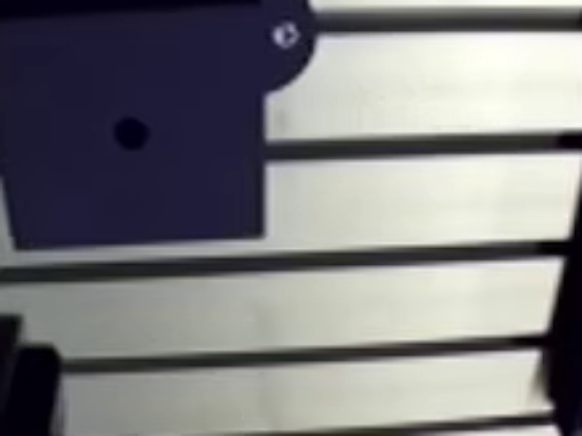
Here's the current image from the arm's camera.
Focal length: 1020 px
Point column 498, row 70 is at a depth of 35.7 centimeters.
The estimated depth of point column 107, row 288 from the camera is 39.3 centimeters.
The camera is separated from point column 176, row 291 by 39.8 centimeters.
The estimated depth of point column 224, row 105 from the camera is 27.3 centimeters.
